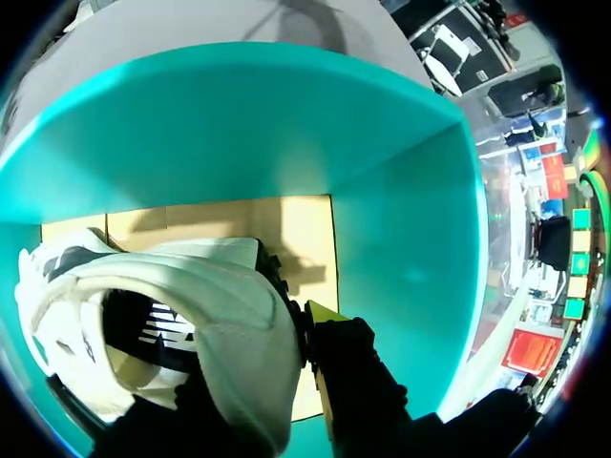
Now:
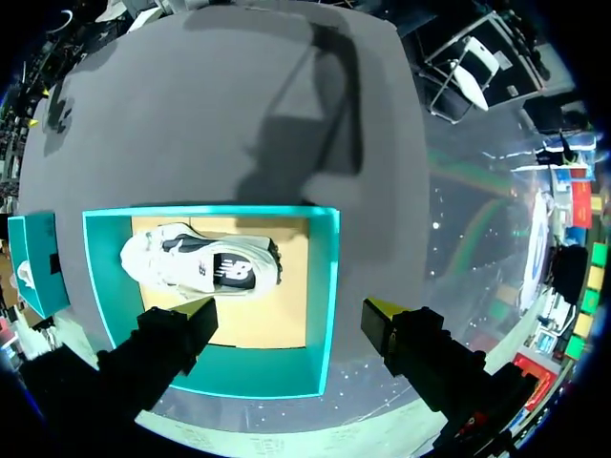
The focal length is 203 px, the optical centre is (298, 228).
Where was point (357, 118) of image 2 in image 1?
hidden
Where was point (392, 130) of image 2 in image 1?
hidden
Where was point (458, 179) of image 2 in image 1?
hidden
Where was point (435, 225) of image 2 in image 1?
hidden
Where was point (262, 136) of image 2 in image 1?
hidden
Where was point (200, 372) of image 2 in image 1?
out of view
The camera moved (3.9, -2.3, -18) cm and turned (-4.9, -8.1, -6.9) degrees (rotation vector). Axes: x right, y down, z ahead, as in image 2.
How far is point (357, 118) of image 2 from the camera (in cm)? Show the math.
Match in image 1: hidden, so can't triangulate
Depth by eye: about 35.4 cm
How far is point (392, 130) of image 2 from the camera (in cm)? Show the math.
Match in image 1: hidden, so can't triangulate
Depth by eye: about 36.6 cm
